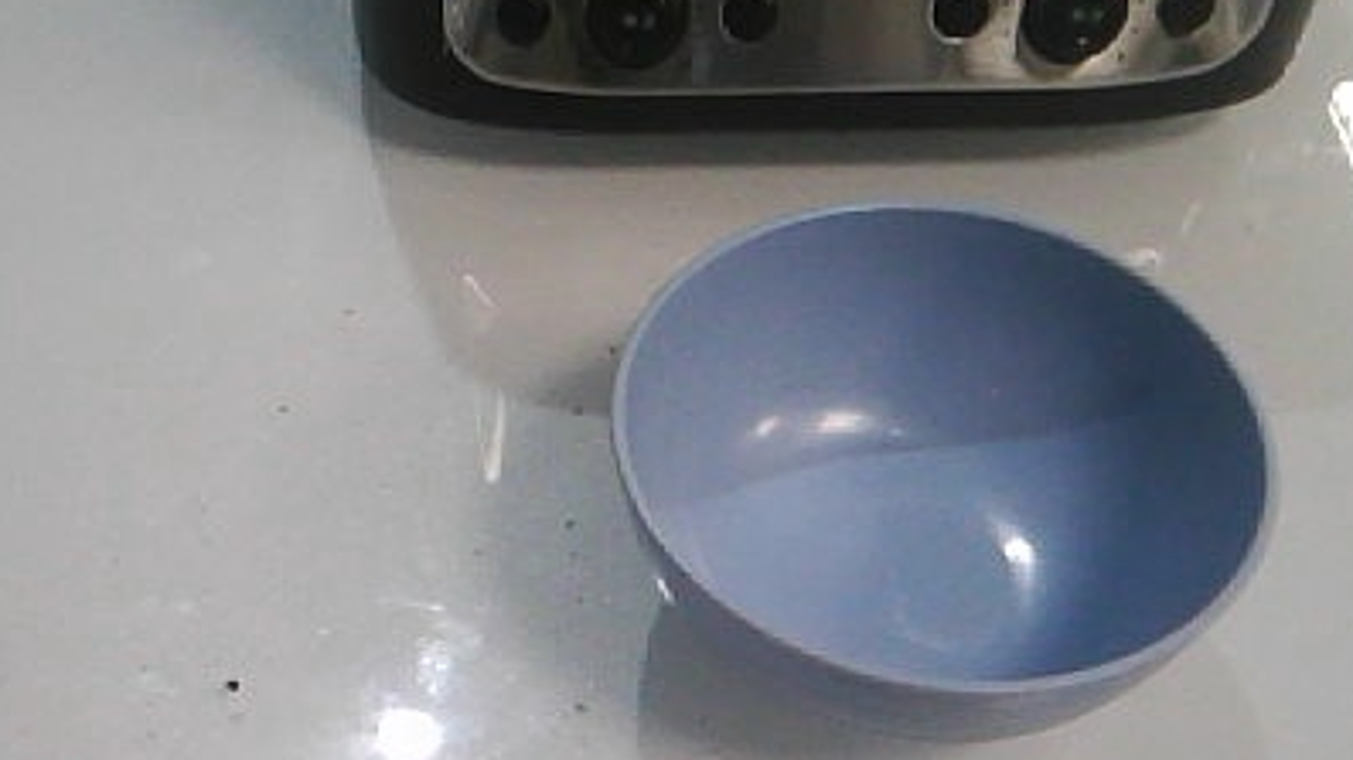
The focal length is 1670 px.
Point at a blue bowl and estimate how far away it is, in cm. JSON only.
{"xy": [949, 472], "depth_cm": 40.4}
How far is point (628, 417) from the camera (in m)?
0.35
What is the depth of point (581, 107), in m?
0.46
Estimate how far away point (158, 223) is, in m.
0.47
